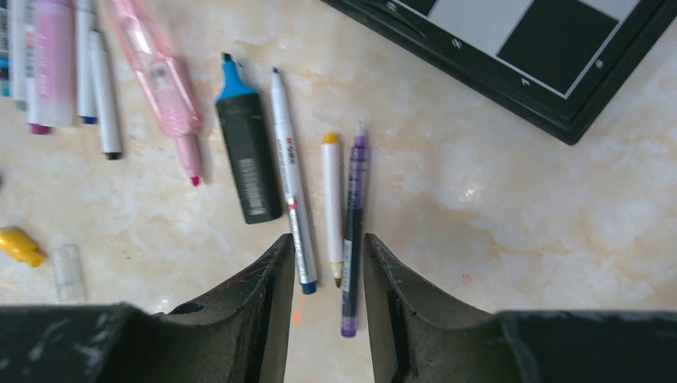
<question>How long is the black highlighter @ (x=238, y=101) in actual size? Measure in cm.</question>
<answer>Approx. 9.9 centimeters</answer>
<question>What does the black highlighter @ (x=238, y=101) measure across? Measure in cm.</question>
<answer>Approx. 2.5 centimeters</answer>
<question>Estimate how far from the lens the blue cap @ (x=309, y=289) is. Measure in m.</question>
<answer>Approx. 0.203 meters</answer>
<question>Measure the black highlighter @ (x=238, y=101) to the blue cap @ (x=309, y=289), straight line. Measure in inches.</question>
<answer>Approx. 4.5 inches</answer>
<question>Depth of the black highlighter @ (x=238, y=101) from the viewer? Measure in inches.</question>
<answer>Approx. 7.6 inches</answer>
